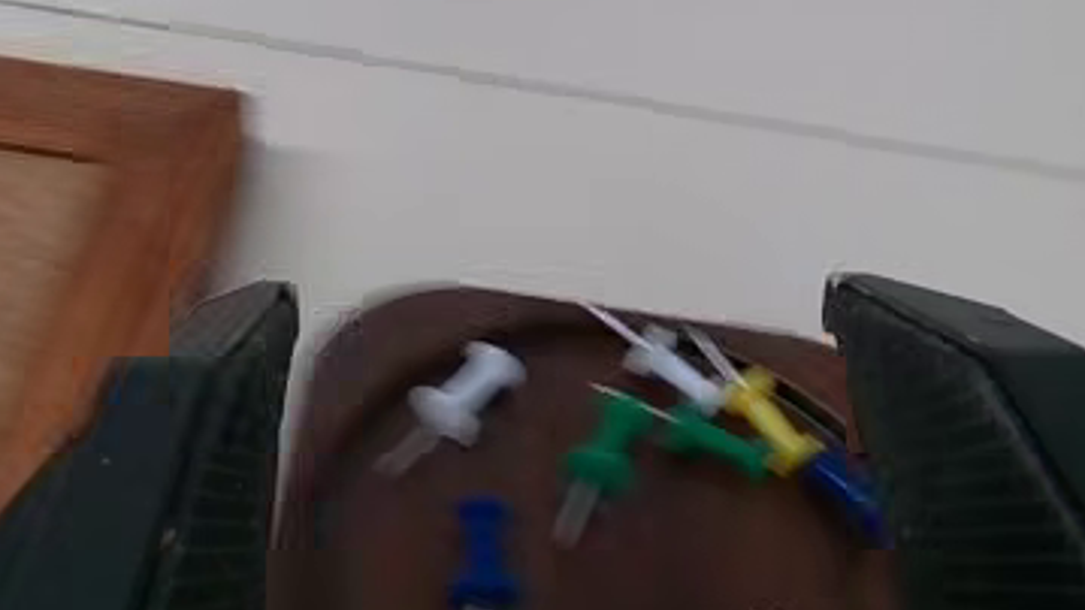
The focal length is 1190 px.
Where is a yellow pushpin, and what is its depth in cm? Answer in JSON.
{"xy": [751, 391], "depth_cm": 17.3}
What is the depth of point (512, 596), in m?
0.150
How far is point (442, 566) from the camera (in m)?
0.152
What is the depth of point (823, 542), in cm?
16.2
